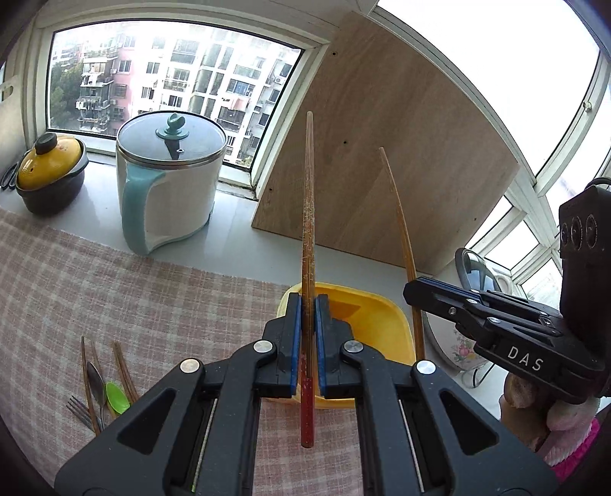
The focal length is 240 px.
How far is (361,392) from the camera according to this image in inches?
2.55

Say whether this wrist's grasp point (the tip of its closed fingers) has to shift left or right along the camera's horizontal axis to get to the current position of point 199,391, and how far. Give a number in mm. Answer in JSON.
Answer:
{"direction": "left", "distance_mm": 34}

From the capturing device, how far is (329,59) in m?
0.261

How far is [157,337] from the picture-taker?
23.0cm

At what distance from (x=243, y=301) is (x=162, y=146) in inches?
9.37

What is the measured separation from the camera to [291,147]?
343mm

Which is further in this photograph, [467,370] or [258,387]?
[467,370]

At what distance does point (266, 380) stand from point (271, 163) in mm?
367

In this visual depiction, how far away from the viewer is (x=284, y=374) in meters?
0.069

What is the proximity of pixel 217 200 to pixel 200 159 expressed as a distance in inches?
7.55

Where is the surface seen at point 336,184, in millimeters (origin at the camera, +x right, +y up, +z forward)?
(52, 97, 395)

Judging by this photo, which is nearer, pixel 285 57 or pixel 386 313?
pixel 386 313

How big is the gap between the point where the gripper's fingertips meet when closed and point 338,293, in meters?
0.110

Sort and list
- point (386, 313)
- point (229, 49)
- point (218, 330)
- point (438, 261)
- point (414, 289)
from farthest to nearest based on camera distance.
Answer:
point (438, 261) → point (229, 49) → point (218, 330) → point (386, 313) → point (414, 289)

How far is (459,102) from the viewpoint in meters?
0.306

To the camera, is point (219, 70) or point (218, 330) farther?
point (219, 70)

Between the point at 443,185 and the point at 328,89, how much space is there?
30.2 cm

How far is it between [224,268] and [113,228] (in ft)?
0.667

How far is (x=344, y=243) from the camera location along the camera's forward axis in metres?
0.483

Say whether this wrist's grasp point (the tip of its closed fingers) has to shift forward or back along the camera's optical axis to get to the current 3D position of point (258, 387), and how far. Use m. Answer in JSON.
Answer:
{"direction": "back", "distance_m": 0.066}

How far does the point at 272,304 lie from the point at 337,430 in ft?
0.695

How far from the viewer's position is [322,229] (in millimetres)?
452

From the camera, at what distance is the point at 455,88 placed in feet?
0.945

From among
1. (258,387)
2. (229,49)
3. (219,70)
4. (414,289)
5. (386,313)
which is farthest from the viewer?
(219,70)

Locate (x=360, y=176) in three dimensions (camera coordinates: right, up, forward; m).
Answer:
(0.093, 0.111, 0.389)

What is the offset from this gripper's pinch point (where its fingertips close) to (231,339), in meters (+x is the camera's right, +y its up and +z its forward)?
(-0.098, -0.093, 0.146)

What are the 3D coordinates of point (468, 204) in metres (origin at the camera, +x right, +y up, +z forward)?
(0.387, 0.087, 0.460)
